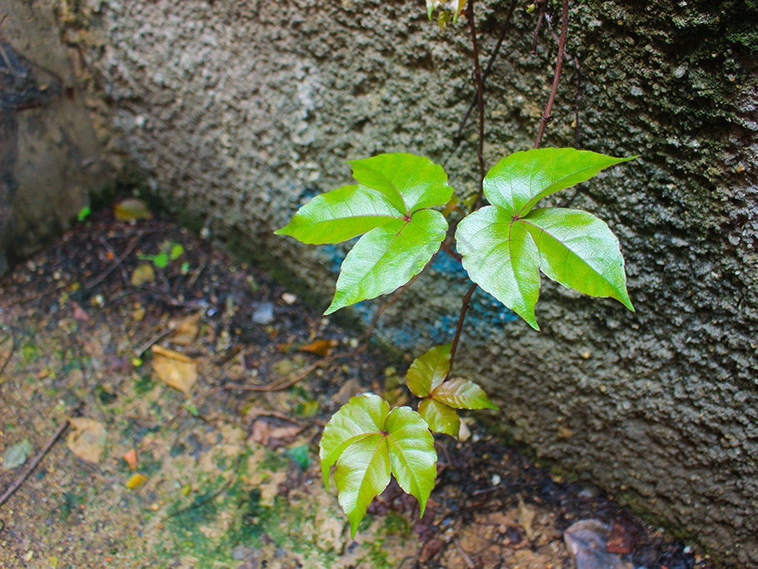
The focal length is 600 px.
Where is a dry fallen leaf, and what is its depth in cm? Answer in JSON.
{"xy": [274, 432], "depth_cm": 49.5}
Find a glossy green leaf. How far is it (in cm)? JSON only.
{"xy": [380, 222], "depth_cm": 30.2}
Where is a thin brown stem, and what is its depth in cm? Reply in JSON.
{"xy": [461, 321], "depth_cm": 37.8}
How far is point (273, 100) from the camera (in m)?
0.482
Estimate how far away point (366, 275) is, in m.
0.280
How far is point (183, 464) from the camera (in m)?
0.470
